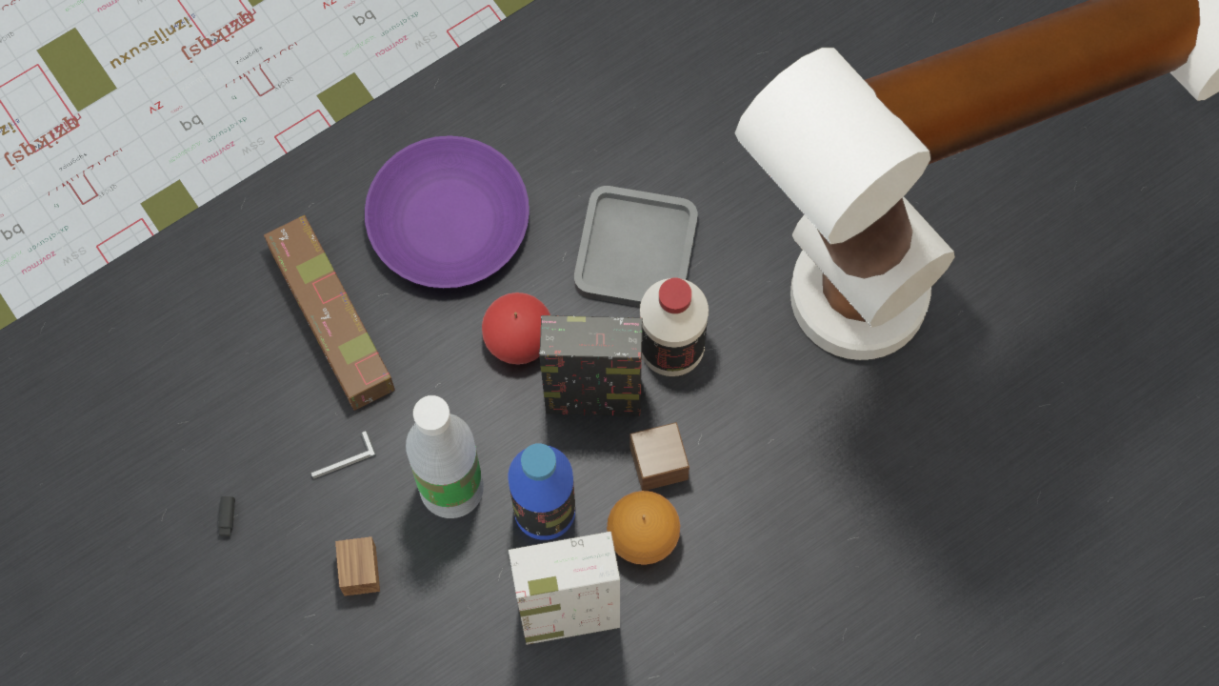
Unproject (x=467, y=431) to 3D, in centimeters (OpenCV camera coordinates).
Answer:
(-12.4, 7.7, 190.5)

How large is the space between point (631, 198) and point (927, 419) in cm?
35.7

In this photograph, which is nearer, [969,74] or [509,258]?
[969,74]

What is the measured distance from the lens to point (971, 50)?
5.519 feet

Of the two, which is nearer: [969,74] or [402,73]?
[969,74]

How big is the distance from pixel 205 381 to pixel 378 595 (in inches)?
10.66

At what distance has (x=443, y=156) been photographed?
2.139 metres

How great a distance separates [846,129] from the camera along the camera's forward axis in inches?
62.76

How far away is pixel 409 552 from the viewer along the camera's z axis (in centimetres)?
202.2

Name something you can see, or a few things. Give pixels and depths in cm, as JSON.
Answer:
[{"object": "tray", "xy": [632, 243], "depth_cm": 212.0}, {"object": "bowl", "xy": [447, 211], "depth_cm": 213.1}]

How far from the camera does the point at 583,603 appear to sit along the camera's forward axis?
6.155ft

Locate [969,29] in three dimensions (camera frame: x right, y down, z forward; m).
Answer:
(0.363, -0.317, 2.199)

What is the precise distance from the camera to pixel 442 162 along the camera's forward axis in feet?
7.023

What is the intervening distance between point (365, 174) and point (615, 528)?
1.476ft

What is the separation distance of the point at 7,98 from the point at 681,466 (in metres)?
1.294

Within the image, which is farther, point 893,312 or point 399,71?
point 399,71

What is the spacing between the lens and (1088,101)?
1740mm

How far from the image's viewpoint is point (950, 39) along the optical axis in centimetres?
219.5
